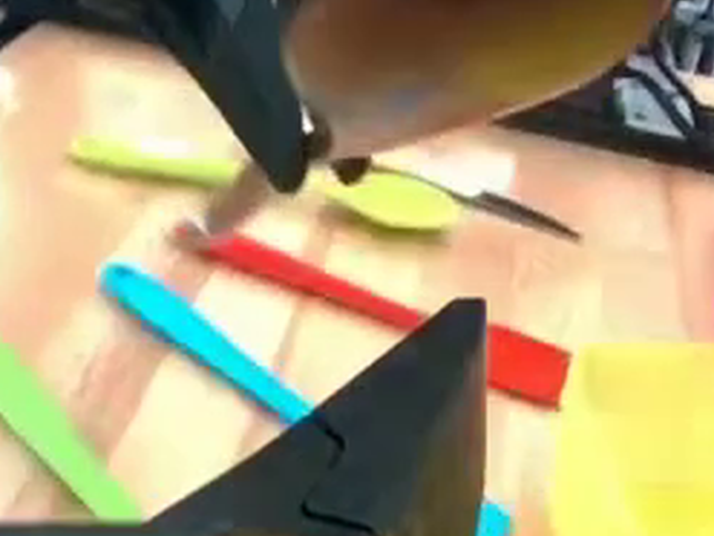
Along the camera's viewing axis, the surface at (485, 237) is 507 millimetres out.
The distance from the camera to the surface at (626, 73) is 609 millimetres.
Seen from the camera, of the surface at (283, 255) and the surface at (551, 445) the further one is the surface at (283, 255).
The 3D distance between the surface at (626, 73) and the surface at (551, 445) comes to 319 millimetres.
